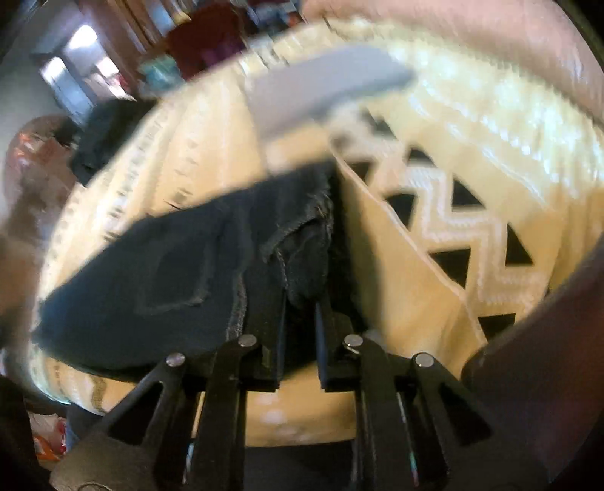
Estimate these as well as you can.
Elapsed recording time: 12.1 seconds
> What's the length of the vector from the spot at column 393, row 168 to the bedspread at pixel column 408, row 264?
Approximately 111 mm.
> Could you check if the spot at column 429, row 141 is closer to the camera than 90 mm? Return a boolean.
False
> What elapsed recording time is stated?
12.1 seconds
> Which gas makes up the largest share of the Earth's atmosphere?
Nitrogen makes up the largest share of the Earth's atmosphere.
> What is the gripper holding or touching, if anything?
The dark garment, apparently
> Is it the case that the bedspread at pixel column 408, row 264 is closer to the camera than the spot at column 257, row 53? Return a boolean.
True
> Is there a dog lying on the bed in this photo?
No, there is no dog lying on the bed.
> How far would I have to move to get from the spot at column 352, row 61 to the spot at column 362, row 373 in a straight line?
Approximately 517 mm.
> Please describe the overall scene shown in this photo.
The photo shows a bed covered with a yellow fabric that bears dark triangles and pale zigzag lines. A dark garment with visible stitching lies in front of a two-fingered gripper, and a flat grey object rests farther back. The background is a blurred, cluttered room with a bright area at the upper left.
